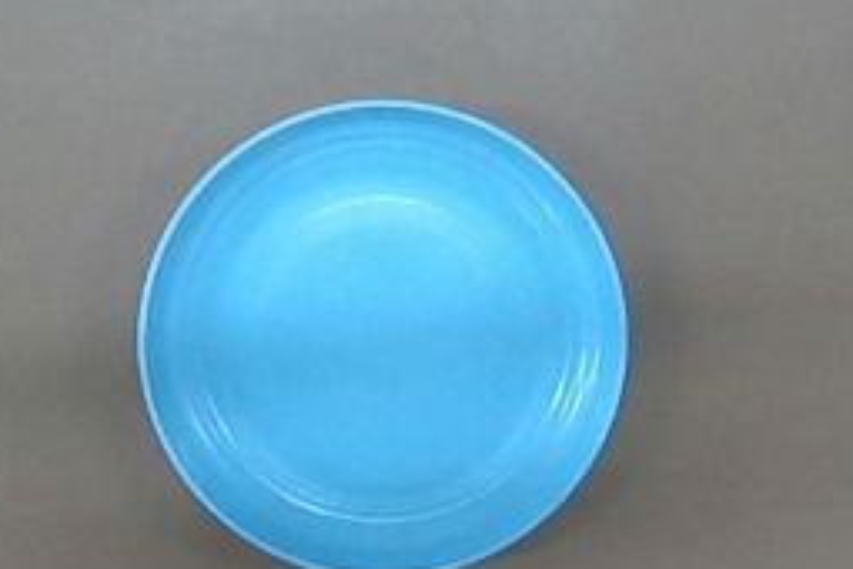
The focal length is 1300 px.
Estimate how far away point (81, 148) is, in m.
0.533
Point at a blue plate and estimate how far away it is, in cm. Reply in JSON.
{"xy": [383, 306], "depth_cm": 54.0}
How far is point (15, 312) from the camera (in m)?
0.543
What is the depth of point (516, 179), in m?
0.524
